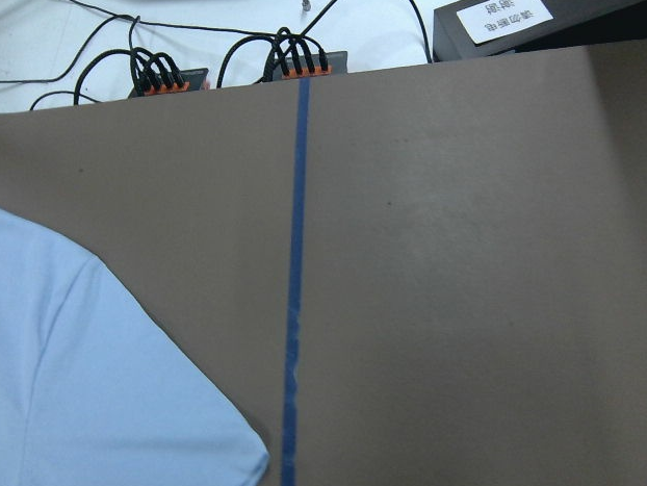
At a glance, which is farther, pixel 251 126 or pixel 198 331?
pixel 251 126

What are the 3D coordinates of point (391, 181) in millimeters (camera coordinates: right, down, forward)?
(56, -50, 395)

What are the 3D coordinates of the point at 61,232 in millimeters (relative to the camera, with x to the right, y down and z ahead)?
(-237, -9, 437)

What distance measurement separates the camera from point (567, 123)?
38.6cm

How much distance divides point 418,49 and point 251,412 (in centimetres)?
45.0

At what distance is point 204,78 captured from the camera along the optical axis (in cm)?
58.2

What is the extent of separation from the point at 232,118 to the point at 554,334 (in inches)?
12.85

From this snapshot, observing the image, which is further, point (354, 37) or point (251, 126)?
point (354, 37)

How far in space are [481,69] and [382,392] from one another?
0.29 m

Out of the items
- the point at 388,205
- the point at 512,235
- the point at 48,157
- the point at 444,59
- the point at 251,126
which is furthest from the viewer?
the point at 444,59

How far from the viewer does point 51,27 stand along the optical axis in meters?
0.72

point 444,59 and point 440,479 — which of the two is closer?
point 440,479

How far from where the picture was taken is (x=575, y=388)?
31.3 centimetres

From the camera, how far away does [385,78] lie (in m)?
0.43

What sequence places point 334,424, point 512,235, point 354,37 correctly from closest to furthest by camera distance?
point 334,424 < point 512,235 < point 354,37

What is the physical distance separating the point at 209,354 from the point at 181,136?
0.21 meters

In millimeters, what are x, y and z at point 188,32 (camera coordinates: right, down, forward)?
(-184, -288, 657)

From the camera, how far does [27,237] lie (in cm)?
44.1

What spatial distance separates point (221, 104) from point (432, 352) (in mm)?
298

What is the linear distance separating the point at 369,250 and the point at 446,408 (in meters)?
0.13

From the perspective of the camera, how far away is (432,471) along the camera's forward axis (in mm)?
309

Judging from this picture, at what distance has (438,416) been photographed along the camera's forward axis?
321 millimetres

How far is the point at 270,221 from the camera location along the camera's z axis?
1.318 ft
